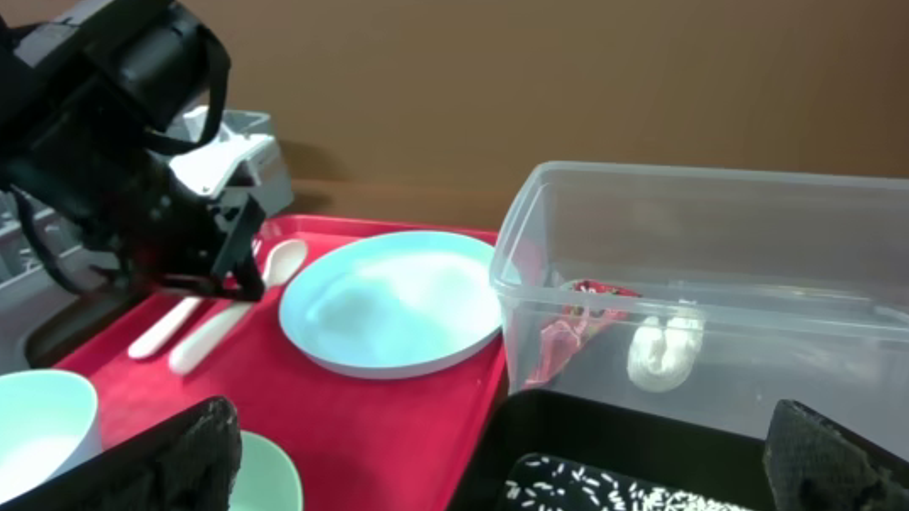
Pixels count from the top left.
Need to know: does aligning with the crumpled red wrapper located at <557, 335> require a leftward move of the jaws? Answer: nope
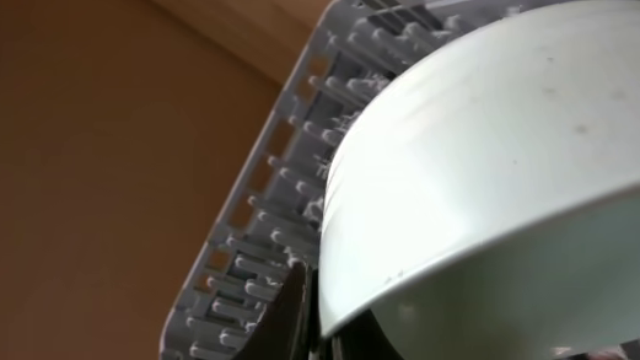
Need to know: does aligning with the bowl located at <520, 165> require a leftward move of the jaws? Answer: nope
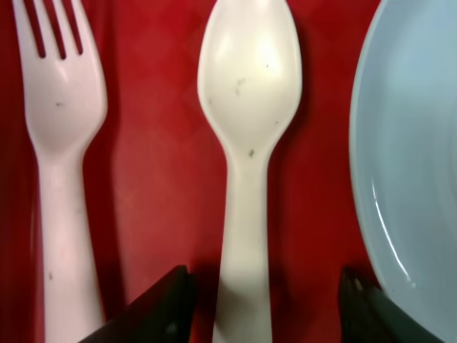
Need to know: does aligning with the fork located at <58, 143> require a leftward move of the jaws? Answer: yep
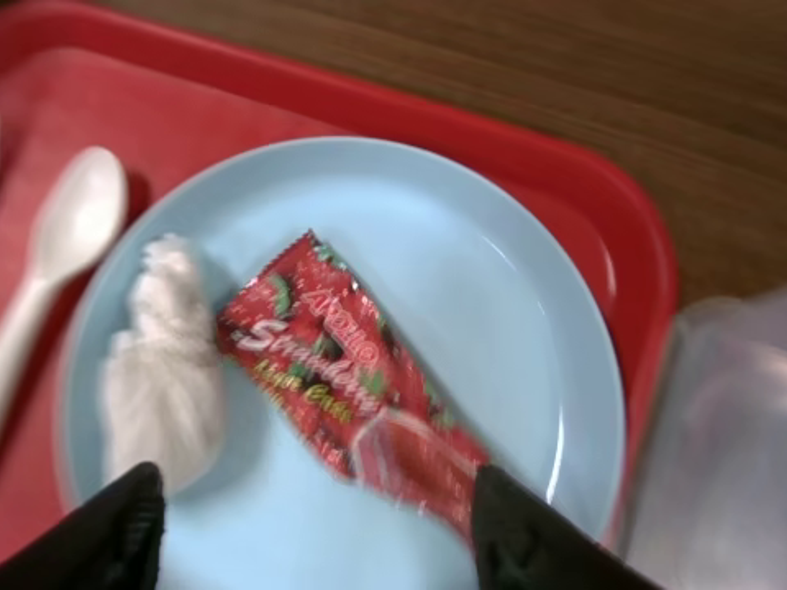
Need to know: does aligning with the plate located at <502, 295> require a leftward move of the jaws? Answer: nope
